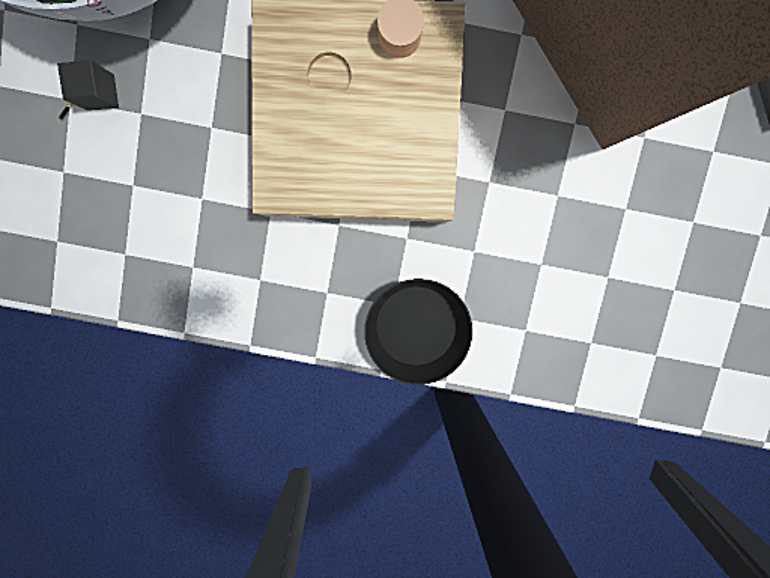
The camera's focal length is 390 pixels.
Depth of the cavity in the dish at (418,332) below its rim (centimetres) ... 2.4
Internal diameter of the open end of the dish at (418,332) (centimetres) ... 8.6
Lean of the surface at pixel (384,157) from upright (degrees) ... 90
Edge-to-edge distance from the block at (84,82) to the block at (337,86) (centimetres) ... 12.4
